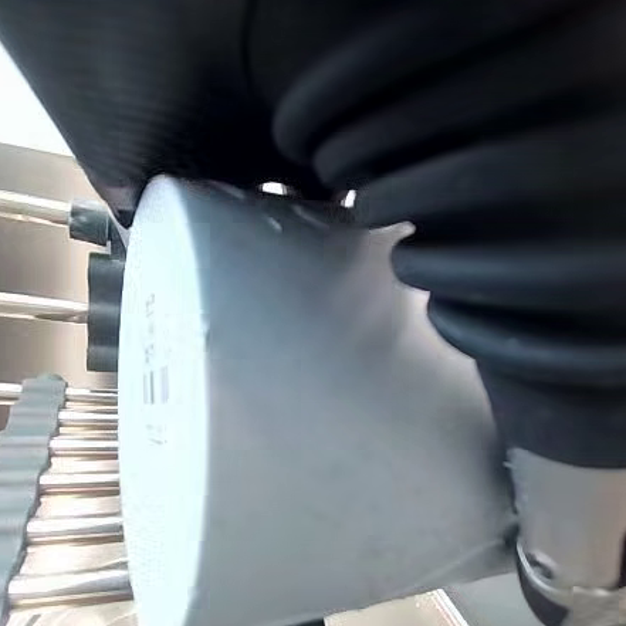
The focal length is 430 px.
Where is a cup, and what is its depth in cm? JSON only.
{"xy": [274, 450], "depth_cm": 6.4}
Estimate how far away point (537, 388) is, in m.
0.061
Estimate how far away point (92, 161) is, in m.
0.080
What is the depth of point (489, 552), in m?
0.082
